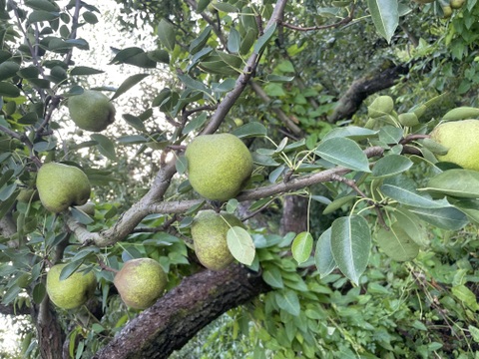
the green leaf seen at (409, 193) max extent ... 0.07 m
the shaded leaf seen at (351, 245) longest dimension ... 0.06 m
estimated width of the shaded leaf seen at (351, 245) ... 0.04 m
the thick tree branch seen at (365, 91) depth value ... 2.13 m
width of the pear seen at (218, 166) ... 0.07 m
